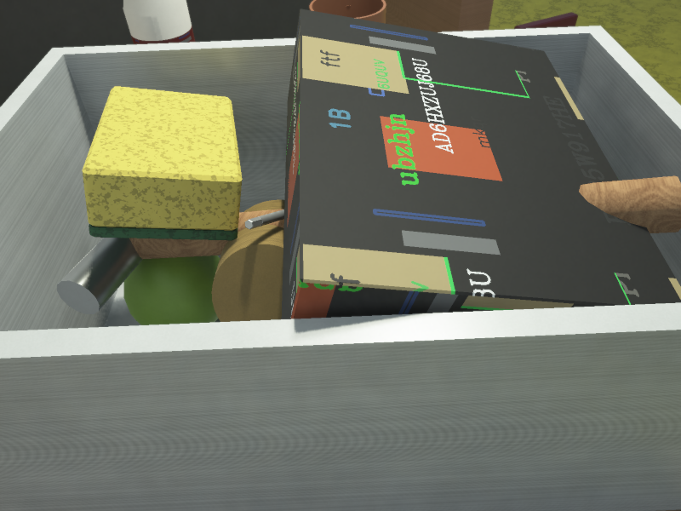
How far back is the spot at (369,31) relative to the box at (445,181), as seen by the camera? Roughly 7.5 cm
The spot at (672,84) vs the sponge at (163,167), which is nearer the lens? The sponge at (163,167)
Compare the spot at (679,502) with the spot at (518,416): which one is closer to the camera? The spot at (518,416)
